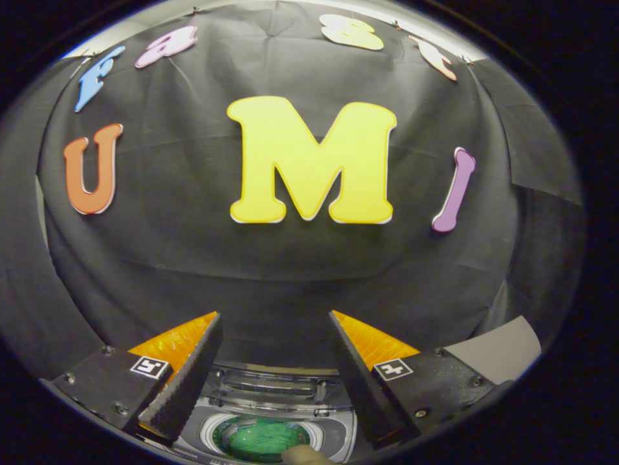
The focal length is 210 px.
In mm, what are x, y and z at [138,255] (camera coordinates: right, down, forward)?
(-445, 70, 408)

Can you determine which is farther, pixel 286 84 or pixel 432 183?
pixel 432 183

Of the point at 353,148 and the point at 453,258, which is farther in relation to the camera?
the point at 453,258

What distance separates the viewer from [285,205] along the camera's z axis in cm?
41.3

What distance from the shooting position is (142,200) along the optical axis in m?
0.36

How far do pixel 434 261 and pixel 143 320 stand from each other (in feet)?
3.29

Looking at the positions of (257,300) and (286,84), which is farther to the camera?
(257,300)

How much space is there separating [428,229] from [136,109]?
83.1 centimetres

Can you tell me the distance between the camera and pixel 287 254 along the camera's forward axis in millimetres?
456

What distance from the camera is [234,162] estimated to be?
36.9cm

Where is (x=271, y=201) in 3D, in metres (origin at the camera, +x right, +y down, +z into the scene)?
(-0.075, -0.070, 0.403)

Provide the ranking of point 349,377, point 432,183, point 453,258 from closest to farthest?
point 349,377 < point 432,183 < point 453,258

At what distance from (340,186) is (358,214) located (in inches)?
3.03

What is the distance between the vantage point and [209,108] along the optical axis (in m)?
0.32

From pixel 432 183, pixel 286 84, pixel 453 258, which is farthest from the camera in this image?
pixel 453 258

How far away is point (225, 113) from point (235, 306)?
0.53 metres

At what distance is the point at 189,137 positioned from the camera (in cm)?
33.4

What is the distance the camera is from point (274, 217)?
0.42 meters

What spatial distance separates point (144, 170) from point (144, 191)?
0.06 m

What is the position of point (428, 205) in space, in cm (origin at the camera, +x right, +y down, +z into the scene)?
(30.6, -7.7, 46.1)

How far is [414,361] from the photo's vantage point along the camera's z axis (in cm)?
7.1

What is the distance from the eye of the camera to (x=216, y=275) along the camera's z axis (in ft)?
1.49

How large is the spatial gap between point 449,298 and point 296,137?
2.507ft
